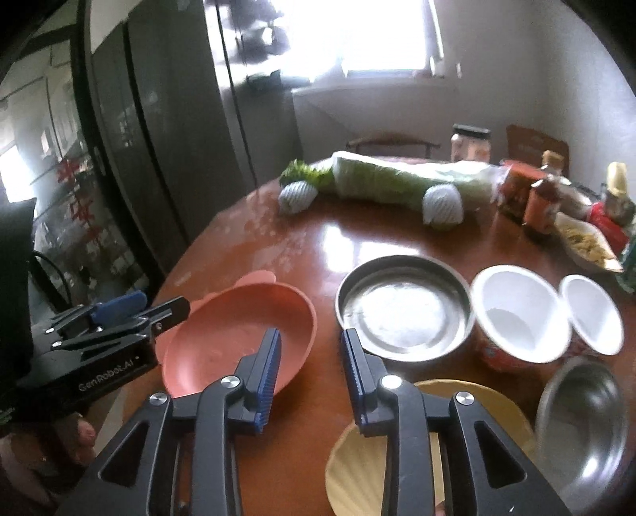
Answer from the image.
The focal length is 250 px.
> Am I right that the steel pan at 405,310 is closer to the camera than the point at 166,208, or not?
Yes
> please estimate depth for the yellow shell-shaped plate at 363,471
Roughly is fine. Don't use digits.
Twelve centimetres
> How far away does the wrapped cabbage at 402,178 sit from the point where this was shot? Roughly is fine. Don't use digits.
Thirty-five centimetres
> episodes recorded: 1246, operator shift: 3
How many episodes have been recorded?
1246 episodes
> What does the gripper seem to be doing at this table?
It seems to be getting ready to handle or sort the dishes on the table.
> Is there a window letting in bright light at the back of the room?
Yes, there is.
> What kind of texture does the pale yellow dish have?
It has ridges that fan out like a seashell.
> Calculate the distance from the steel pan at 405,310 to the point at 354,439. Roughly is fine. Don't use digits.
Fourteen centimetres
